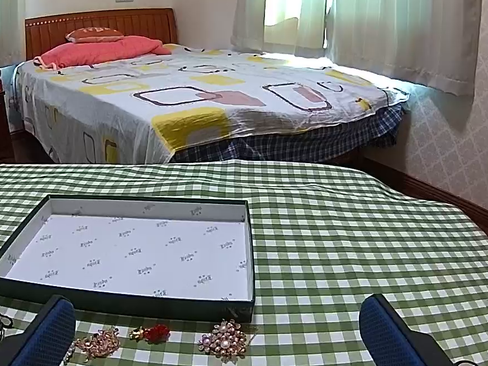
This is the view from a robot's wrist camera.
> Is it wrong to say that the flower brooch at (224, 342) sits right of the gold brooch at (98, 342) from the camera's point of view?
No.
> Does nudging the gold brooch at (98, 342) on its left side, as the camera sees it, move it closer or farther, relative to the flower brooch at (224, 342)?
Closer.
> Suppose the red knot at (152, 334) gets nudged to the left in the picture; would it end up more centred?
No.
